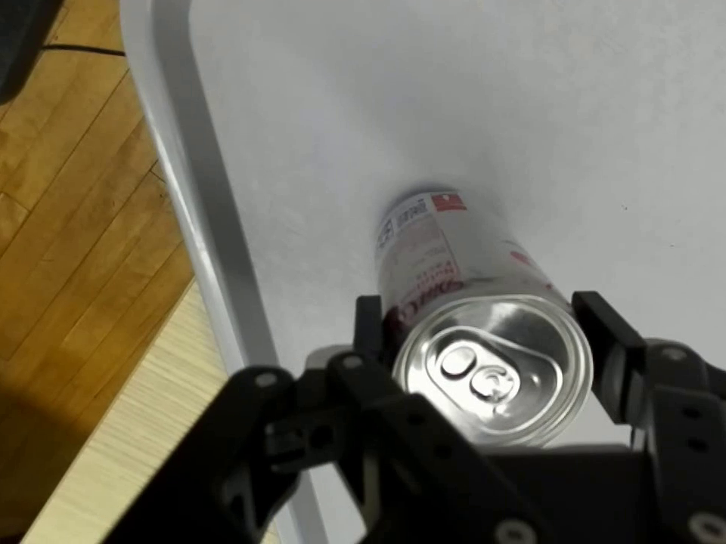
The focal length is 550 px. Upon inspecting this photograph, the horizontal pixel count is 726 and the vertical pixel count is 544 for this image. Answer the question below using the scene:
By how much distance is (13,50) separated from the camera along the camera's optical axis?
0.197m

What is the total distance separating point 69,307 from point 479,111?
41.77 inches

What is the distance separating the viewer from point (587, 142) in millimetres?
225

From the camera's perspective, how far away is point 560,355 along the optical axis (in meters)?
0.144

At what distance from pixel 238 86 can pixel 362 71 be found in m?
0.050

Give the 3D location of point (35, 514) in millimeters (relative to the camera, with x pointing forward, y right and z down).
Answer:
(1271, -736, 548)

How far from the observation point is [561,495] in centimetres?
8.4

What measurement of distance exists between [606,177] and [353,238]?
11.1 cm

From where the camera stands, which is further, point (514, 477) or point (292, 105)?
point (292, 105)

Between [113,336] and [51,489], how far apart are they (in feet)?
1.404

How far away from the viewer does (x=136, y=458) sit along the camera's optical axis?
290 millimetres

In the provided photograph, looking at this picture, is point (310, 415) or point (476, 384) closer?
point (310, 415)

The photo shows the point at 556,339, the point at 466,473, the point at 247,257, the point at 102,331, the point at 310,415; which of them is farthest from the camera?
the point at 102,331

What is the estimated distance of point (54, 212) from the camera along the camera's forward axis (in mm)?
1011

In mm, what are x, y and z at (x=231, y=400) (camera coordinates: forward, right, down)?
(110, -26, 26)

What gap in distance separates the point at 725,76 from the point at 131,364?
3.682ft

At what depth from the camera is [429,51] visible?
0.700ft

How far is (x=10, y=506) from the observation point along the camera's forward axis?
1.264 metres

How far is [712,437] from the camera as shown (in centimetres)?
8.6

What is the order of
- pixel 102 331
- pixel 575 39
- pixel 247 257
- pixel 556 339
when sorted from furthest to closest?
pixel 102 331 → pixel 247 257 → pixel 575 39 → pixel 556 339

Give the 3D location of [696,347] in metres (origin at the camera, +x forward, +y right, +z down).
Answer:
(0.259, 0.159, 0.036)

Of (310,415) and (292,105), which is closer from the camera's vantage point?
(310,415)

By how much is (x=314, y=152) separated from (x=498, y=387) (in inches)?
5.03
